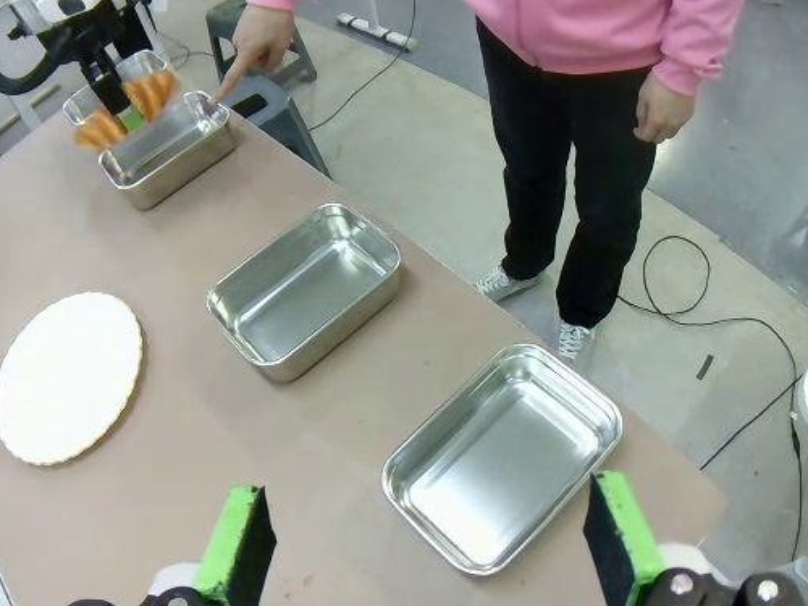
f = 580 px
Measure the shallow rectangular stainless-steel tray seen at column 488, row 471 for me, longest side.
a) 12.7cm
b) 8.6cm
c) 18.7cm
c) 18.7cm
how wide would u say the shallow rectangular stainless-steel tray seen at column 488, row 471 is
a) 6.6cm
b) 13.1cm
b) 13.1cm
I'd like the distance from the camera to the shallow rectangular stainless-steel tray seen at column 488, row 471.
a) 50.5cm
b) 125.2cm
c) 79.5cm
d) 197.2cm
a) 50.5cm
